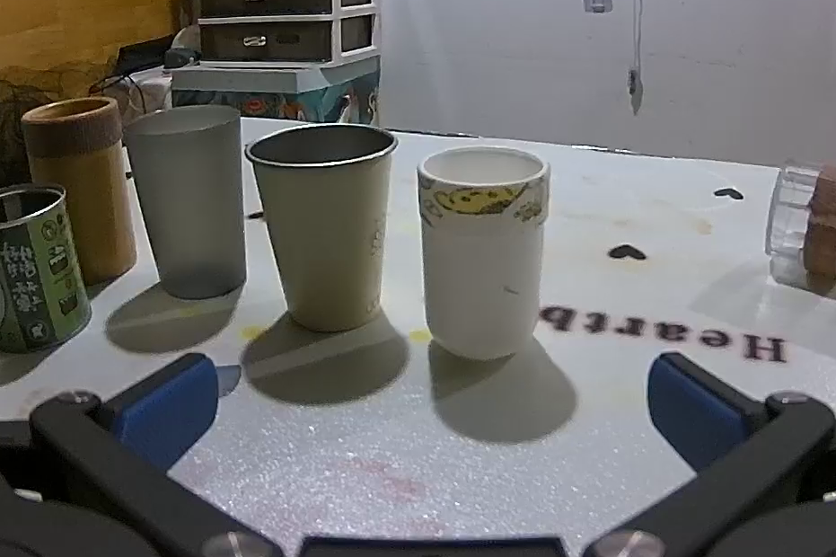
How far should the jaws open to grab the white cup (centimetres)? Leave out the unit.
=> 5.8
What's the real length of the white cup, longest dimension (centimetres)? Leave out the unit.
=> 11.1
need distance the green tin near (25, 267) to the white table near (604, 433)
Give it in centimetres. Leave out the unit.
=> 31.7
